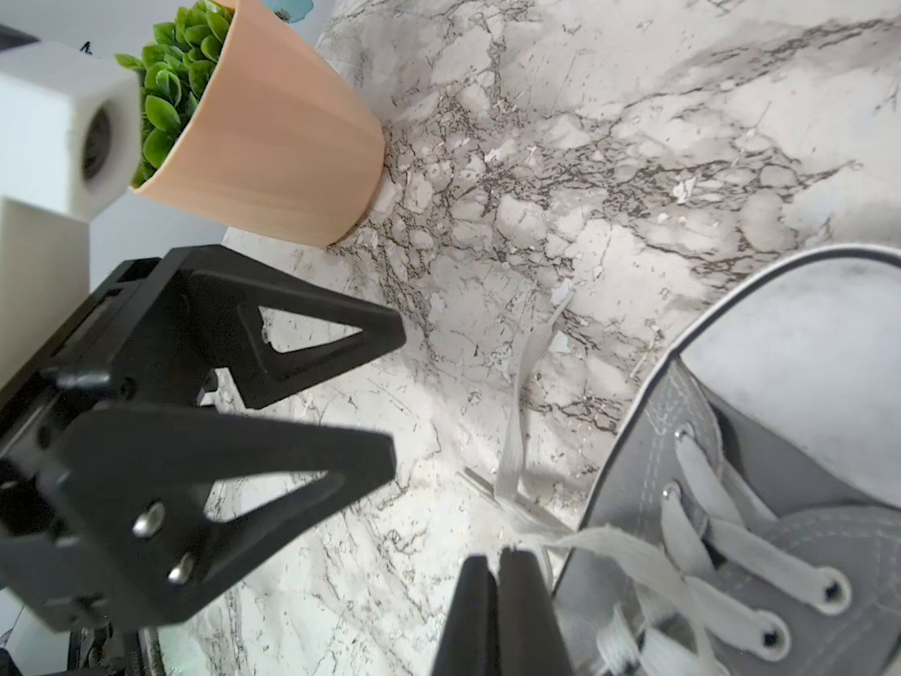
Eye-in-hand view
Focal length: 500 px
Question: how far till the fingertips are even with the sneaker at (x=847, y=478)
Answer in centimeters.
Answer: 2.2

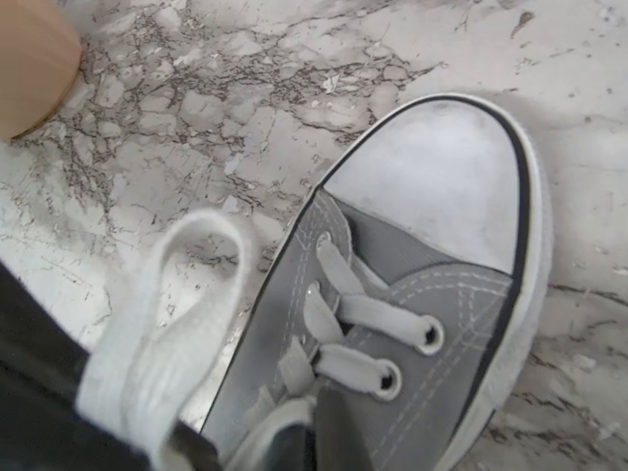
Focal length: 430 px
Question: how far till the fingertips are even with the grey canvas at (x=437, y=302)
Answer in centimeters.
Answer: 3.0

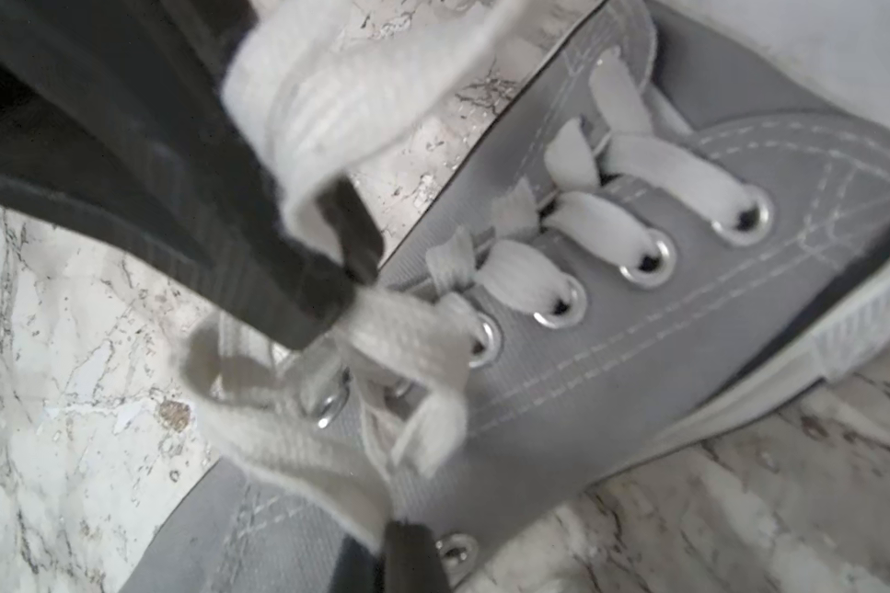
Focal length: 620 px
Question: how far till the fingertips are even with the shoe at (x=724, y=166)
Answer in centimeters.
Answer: 3.6

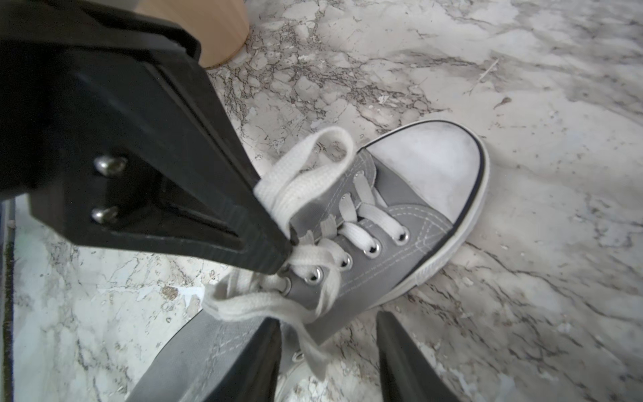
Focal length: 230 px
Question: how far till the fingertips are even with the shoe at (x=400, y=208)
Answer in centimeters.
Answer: 4.3

